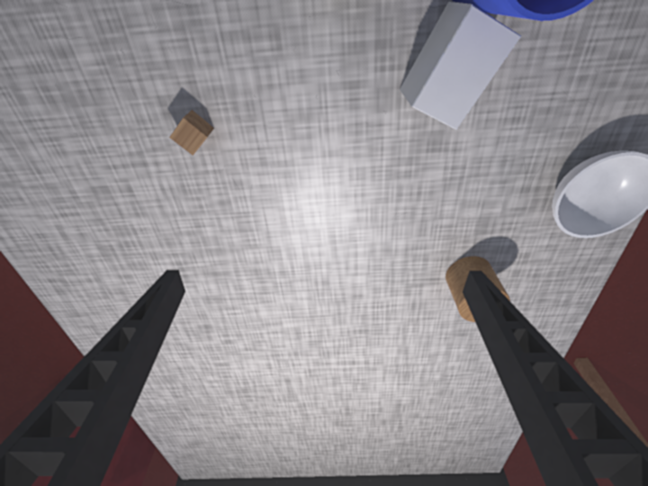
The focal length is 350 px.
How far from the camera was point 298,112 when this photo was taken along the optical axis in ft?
1.063

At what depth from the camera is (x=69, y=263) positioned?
0.436 meters

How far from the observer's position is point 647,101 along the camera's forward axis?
1.035ft

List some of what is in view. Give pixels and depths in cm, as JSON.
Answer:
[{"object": "box", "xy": [457, 63], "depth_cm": 24.8}, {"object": "cylinder", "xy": [459, 277], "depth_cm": 40.9}, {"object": "block", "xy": [192, 132], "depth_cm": 31.1}, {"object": "bowl", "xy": [602, 194], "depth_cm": 36.8}]

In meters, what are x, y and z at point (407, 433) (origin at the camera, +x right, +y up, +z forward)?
(0.168, -0.384, 0.695)

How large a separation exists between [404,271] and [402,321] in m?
0.096

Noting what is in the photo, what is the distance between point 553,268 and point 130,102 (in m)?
0.509

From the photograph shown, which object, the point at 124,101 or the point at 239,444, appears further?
the point at 239,444

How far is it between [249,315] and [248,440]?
1.270 feet

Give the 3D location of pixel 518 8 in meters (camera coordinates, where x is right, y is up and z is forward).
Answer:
(0.104, 0.125, 0.184)

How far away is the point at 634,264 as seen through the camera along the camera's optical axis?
1.376 m

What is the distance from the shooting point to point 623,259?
4.473 feet

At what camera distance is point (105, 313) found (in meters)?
0.491

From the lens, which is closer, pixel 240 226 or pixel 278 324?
pixel 240 226

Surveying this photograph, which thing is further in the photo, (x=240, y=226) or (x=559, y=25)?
(x=240, y=226)

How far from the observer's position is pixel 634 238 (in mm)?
1303

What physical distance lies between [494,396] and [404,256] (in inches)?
14.83

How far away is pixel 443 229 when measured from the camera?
1.315 ft
